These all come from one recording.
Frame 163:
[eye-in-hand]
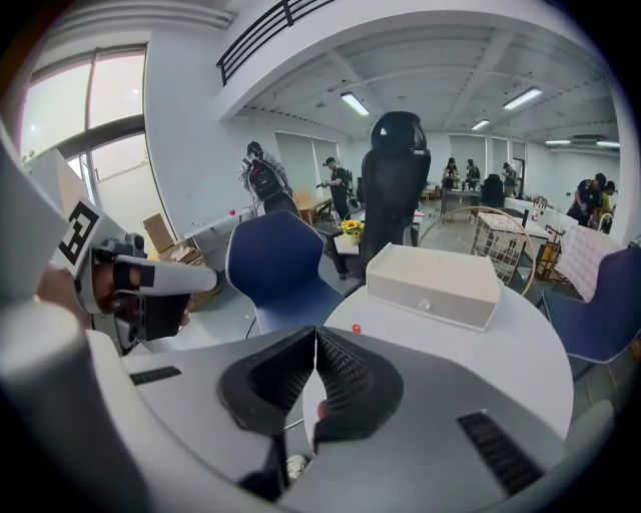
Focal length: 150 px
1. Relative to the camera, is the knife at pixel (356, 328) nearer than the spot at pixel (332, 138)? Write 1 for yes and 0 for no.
1
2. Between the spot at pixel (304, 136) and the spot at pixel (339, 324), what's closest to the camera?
spot at pixel (339, 324)
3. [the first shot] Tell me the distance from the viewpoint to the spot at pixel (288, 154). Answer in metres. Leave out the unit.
3.15
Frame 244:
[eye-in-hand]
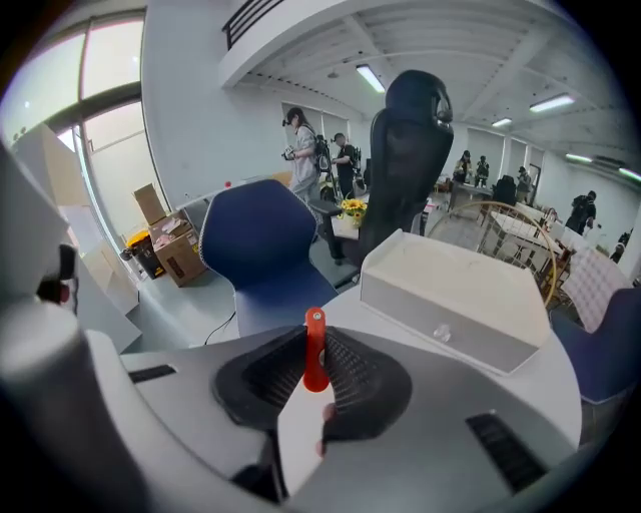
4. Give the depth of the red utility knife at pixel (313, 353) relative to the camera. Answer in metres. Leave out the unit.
0.10
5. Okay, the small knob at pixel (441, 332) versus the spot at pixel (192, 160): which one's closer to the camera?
small knob at pixel (441, 332)
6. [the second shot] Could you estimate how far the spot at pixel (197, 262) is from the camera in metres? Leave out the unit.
1.42
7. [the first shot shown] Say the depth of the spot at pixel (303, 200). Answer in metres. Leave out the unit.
3.46
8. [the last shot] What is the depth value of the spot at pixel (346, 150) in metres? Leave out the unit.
2.39
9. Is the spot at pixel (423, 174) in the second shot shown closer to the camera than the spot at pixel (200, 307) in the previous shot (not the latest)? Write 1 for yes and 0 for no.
1
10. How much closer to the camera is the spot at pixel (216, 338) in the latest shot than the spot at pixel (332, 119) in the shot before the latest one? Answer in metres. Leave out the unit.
2.49
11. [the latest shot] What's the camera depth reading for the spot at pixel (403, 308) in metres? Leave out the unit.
0.17
